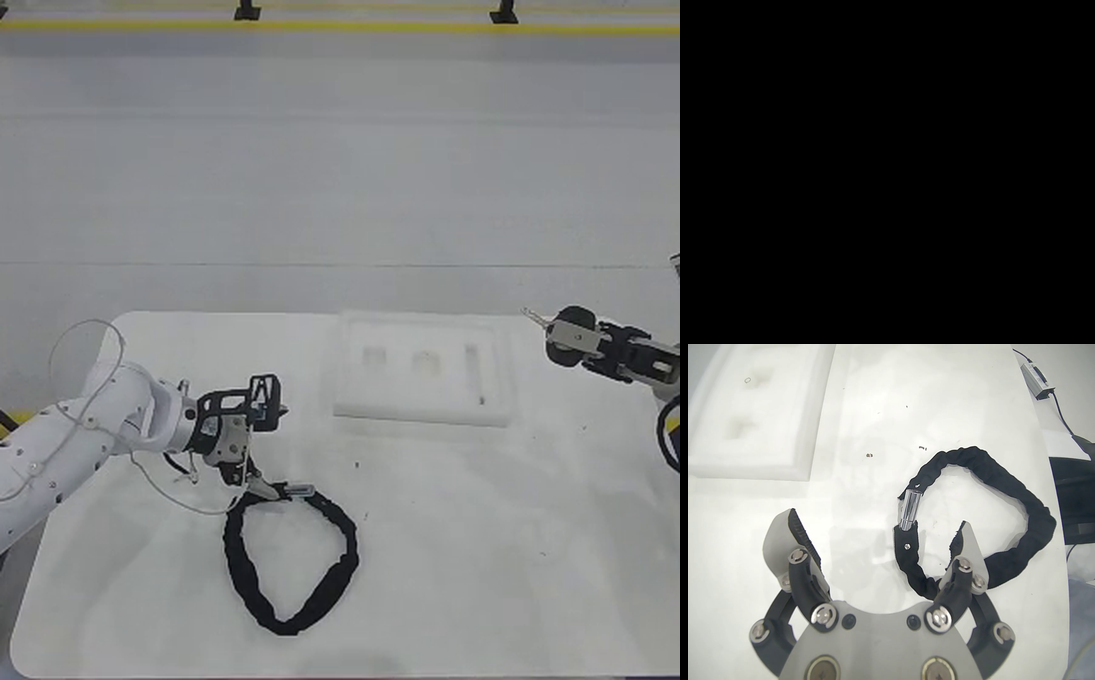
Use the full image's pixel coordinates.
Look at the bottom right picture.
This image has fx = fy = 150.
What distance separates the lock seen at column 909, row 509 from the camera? 177 millimeters
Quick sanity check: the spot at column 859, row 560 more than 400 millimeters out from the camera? no
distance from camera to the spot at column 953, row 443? 230 millimeters
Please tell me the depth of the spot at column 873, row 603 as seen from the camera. 188 millimeters
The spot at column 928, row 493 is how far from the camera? 216 millimeters
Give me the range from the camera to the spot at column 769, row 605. 187 millimeters
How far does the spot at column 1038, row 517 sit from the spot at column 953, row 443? 154 millimeters
